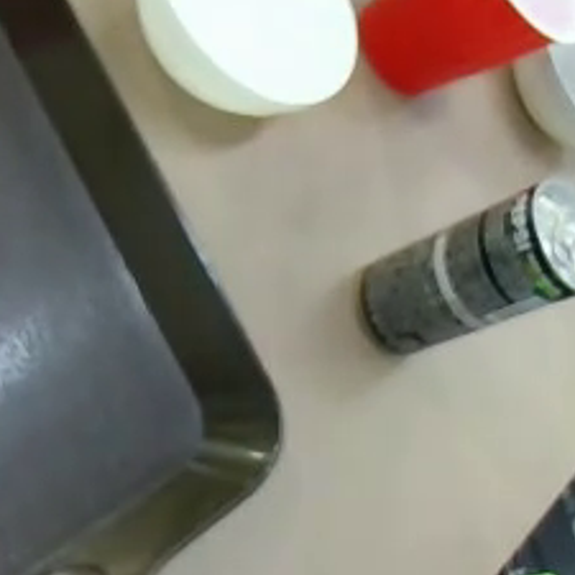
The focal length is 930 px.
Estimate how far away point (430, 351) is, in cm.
47.6
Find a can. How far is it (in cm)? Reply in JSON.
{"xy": [532, 251], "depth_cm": 36.6}
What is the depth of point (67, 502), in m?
0.328
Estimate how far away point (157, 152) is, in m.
0.407
